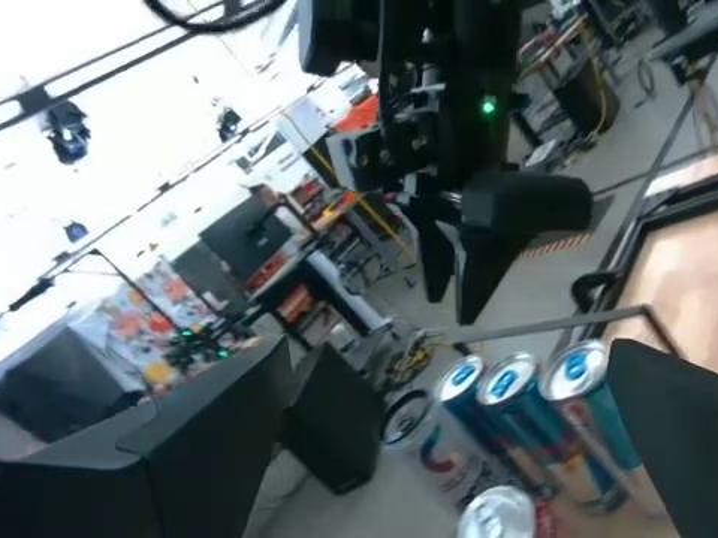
From where the picture was taken, the spot at (x=33, y=375) is about 11.2 ft away.
The nearer to the camera, of the spot at (x=195, y=85) and the spot at (x=6, y=66), is the spot at (x=6, y=66).
Looking through the camera, the spot at (x=690, y=144) is about 9.1 ft away.
